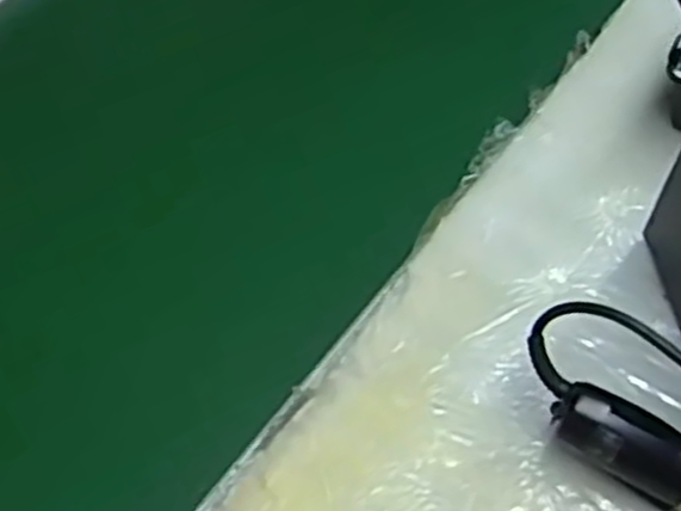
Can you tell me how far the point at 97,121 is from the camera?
77.1cm

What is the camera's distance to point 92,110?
30.28 inches

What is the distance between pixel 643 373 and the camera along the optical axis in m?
0.55

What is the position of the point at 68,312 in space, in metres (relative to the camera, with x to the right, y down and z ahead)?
(-0.223, 0.048, 0.784)

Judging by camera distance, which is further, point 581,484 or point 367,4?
point 367,4

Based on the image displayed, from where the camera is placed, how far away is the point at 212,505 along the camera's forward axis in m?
0.53

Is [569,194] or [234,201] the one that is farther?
[234,201]

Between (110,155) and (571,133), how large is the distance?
14.56 inches

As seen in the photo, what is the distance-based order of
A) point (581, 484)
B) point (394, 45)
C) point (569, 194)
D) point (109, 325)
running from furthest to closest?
point (109, 325) → point (394, 45) → point (569, 194) → point (581, 484)

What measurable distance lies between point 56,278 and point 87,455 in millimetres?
149

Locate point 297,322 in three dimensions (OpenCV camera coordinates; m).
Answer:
(-0.036, 0.058, 0.788)

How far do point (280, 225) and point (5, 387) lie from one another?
260 mm

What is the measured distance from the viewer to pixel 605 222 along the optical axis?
630 mm

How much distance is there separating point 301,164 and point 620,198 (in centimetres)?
26.1

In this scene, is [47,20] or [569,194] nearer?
[569,194]

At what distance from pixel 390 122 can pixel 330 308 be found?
6.41 inches

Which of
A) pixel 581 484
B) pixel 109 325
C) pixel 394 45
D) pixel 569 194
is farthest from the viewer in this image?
pixel 109 325

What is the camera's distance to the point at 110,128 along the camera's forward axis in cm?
77.4

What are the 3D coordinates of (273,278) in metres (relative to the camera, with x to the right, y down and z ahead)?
(-0.055, 0.020, 0.786)

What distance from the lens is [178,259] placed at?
2.597 ft

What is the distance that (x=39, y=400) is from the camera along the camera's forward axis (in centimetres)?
78.1

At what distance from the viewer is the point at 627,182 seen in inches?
25.57

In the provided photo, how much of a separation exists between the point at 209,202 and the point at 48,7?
19.0cm
